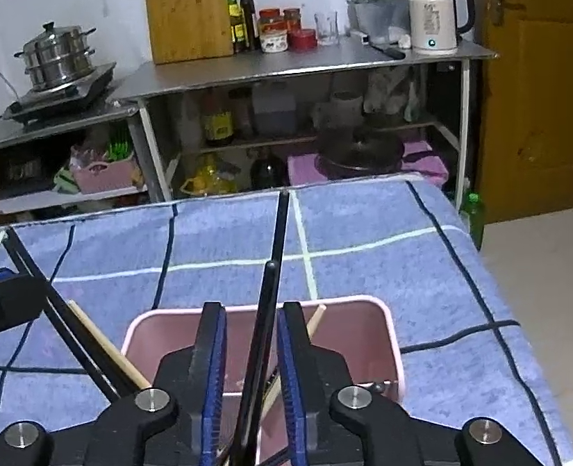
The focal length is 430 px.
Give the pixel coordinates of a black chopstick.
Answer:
[262,342]

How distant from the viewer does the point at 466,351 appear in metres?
0.34

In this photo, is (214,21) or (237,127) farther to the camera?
(237,127)

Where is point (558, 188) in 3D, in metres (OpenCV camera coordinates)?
(1.161, -0.170, 1.542)

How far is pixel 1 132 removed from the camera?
47.62 inches

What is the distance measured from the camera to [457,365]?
0.34m

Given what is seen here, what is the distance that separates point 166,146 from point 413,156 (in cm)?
81.4

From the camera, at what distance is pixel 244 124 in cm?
156.1

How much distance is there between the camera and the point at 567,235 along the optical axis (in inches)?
57.57

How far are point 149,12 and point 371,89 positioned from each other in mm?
867

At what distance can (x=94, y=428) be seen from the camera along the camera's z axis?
0.232 feet

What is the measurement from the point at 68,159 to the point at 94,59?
0.45 meters

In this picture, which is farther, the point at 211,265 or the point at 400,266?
the point at 211,265

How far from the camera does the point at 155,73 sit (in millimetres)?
1329

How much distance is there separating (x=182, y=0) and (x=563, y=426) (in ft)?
5.18

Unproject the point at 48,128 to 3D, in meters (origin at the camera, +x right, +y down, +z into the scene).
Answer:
(-0.721, -0.314, 1.133)

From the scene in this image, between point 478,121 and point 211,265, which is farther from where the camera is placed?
point 478,121

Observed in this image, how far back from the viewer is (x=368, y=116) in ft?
4.97
